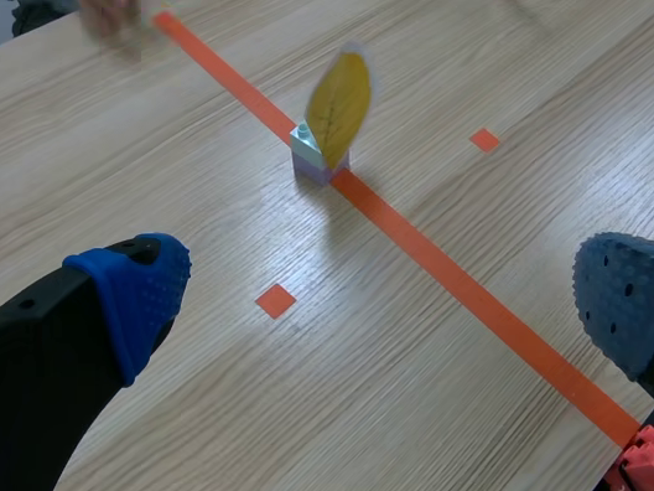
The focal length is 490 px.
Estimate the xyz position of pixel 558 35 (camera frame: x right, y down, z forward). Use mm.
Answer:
(217, -198, 443)

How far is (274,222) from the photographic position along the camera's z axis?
0.36 meters

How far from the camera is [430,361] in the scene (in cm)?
30.6

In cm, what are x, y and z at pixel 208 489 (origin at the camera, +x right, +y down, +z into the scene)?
(-6.6, 13.7, 27.7)

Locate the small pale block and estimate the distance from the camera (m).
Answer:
(311, 154), 0.352 m

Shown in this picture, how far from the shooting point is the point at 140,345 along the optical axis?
0.10 m

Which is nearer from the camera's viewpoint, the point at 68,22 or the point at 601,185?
the point at 601,185

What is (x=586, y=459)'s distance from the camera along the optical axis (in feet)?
0.90

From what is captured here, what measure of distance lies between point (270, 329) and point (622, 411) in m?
0.22

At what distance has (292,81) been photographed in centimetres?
42.6

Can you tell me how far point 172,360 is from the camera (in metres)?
0.31

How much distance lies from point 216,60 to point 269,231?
190mm

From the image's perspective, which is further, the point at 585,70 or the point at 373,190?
the point at 585,70

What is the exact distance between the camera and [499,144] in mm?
385

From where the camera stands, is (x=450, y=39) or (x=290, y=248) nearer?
(x=290, y=248)

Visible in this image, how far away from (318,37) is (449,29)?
12.4 centimetres

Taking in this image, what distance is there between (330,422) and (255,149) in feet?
0.71

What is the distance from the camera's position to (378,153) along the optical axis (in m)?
0.39
